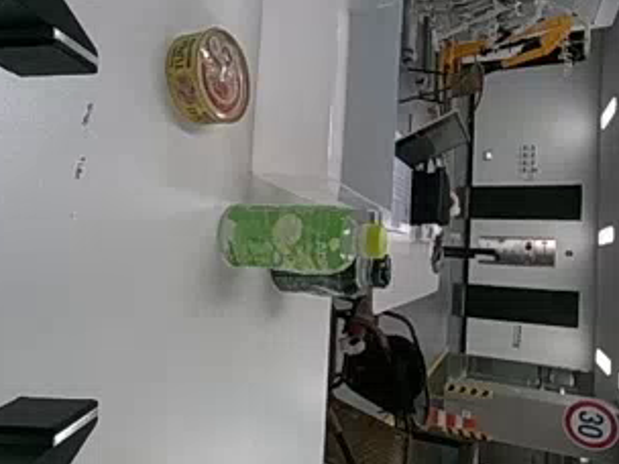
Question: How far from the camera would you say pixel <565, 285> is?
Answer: About 7.51 m.

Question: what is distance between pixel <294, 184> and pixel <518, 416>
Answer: They're about 8.22 m apart.

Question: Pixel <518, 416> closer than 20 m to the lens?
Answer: Yes

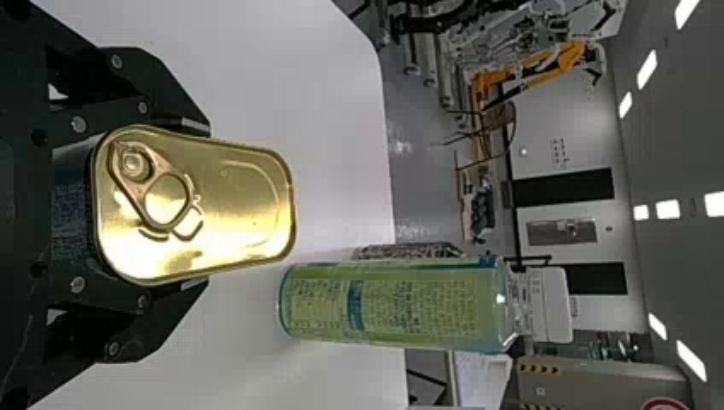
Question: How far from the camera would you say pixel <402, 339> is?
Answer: About 0.22 m.

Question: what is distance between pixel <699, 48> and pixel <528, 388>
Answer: They're about 6.13 m apart.

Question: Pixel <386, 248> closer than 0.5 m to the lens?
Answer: Yes

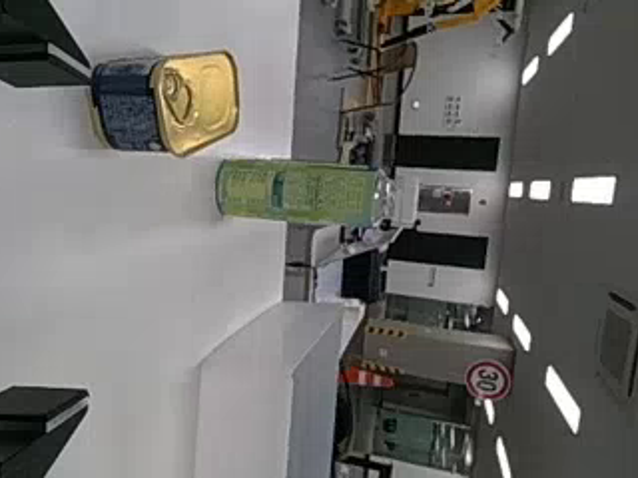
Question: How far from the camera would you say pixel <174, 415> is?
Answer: About 0.36 m.

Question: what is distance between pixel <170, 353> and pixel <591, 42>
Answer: They're about 6.58 m apart.

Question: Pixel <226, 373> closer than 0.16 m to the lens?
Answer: No

